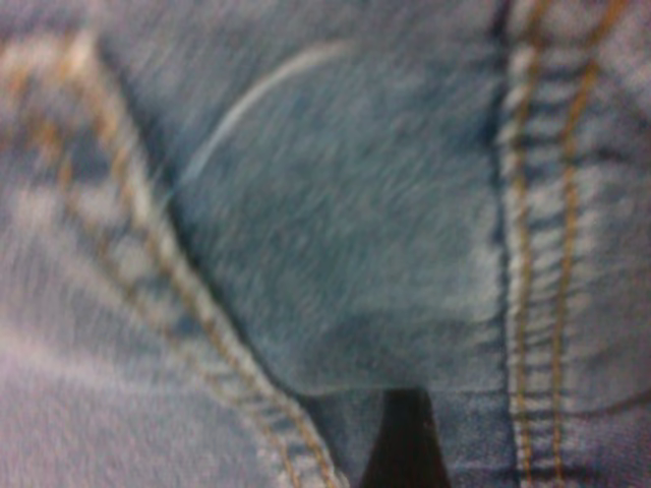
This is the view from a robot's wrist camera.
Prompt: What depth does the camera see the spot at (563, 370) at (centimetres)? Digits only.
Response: 14

